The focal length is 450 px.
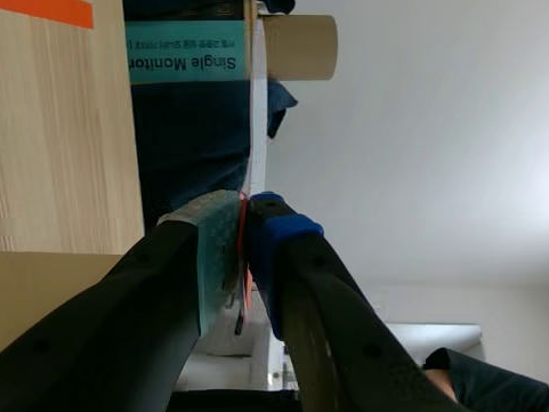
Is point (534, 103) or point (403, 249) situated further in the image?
point (403, 249)

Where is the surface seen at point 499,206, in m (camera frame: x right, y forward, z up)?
(0.864, 1.684, 0.000)

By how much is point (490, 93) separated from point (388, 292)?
1.547m

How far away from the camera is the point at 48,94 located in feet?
1.000

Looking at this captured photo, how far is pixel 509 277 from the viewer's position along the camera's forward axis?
2.286 meters

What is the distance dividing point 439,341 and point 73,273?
2548 mm

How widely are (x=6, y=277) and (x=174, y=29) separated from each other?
0.390 m

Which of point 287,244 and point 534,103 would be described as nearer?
point 287,244

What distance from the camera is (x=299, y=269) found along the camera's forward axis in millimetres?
88

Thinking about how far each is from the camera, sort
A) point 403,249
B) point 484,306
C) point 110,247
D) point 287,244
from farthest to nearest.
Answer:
point 484,306, point 403,249, point 110,247, point 287,244

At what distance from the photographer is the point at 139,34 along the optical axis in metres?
0.486

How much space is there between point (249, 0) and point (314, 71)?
4.71 inches

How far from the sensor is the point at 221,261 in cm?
10.8

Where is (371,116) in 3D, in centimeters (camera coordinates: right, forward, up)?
(28.6, 130.6, 26.3)

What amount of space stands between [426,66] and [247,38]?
76.8 cm

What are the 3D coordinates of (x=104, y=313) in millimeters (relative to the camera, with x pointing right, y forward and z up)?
(-26, 70, -17)

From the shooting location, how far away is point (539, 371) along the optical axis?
2.243m

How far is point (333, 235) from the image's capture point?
2.011 metres

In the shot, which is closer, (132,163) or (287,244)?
(287,244)

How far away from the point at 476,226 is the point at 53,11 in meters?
1.838

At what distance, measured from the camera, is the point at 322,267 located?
8.9 cm

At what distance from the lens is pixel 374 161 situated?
149.9 centimetres

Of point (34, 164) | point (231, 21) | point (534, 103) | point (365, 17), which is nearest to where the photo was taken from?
point (34, 164)
